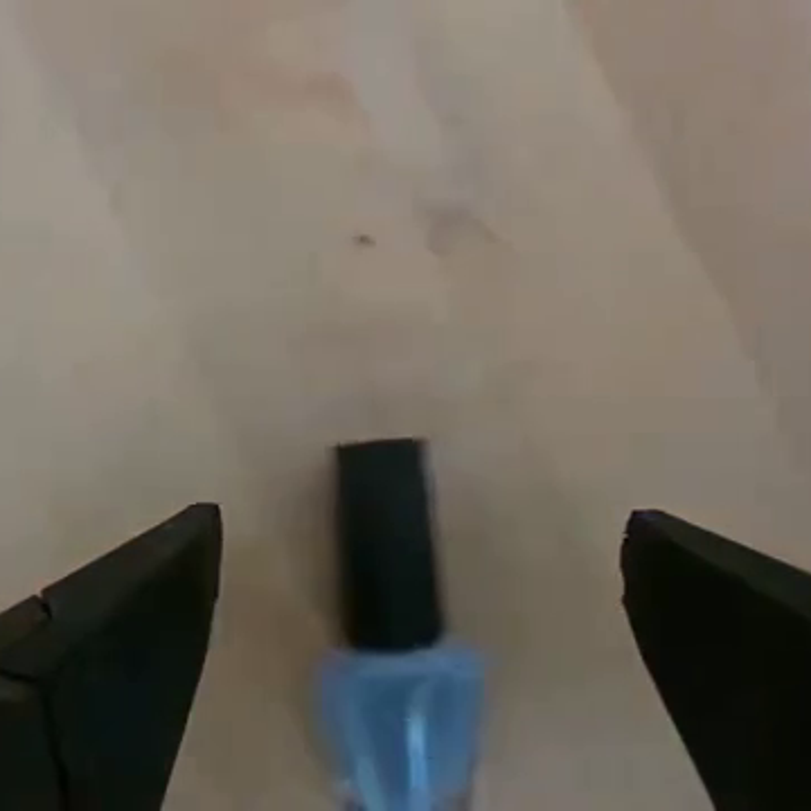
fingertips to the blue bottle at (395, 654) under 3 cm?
Yep
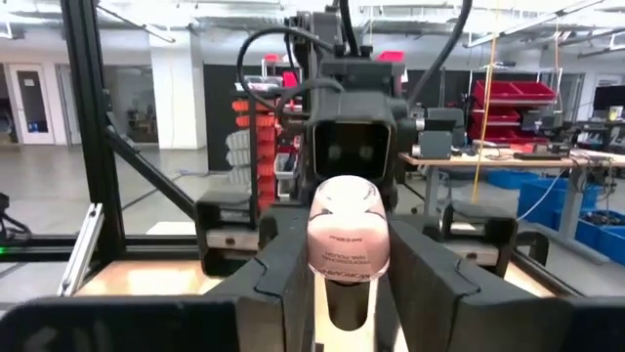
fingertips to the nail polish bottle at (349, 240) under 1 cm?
Nope
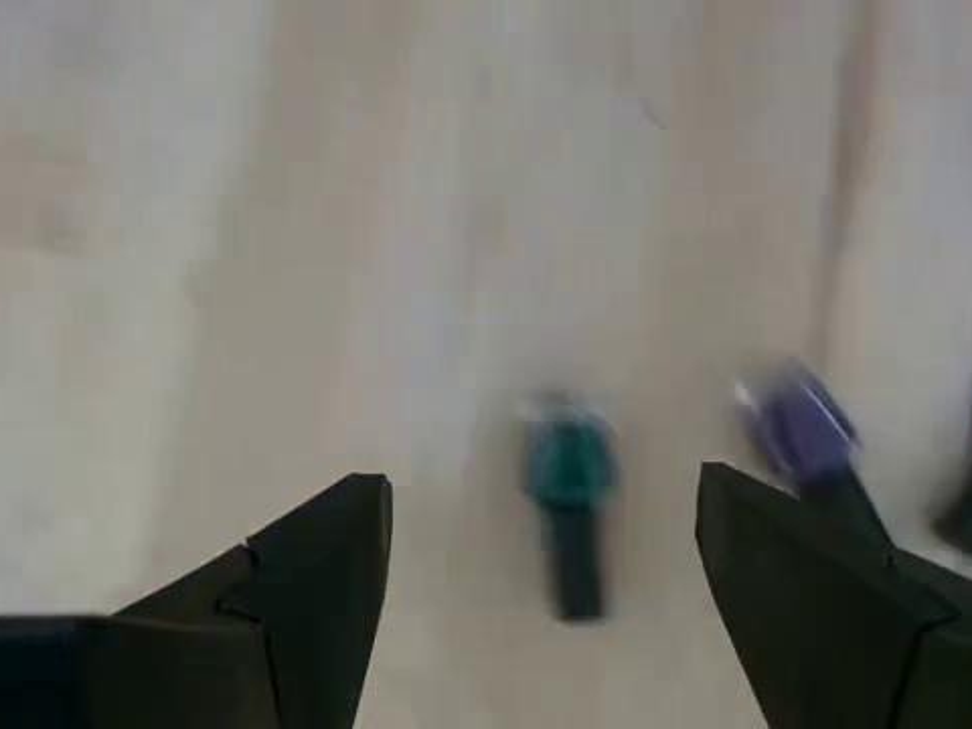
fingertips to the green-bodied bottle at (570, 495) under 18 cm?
Yep
